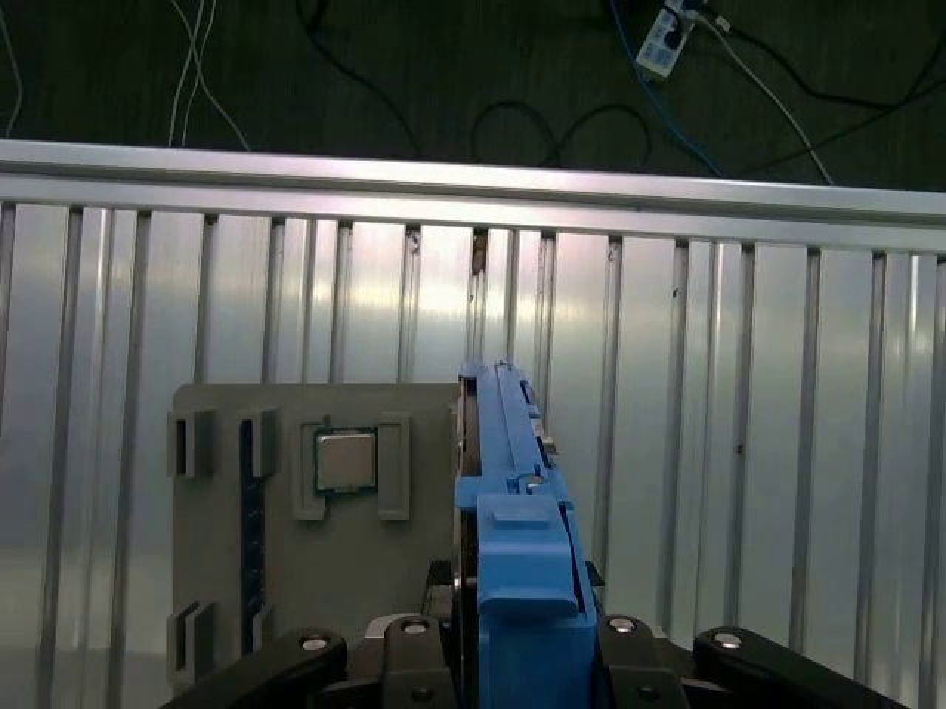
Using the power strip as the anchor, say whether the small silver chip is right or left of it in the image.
Left

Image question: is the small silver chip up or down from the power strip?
Down

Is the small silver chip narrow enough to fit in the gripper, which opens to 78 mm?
Yep

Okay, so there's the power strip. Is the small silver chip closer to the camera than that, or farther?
Closer

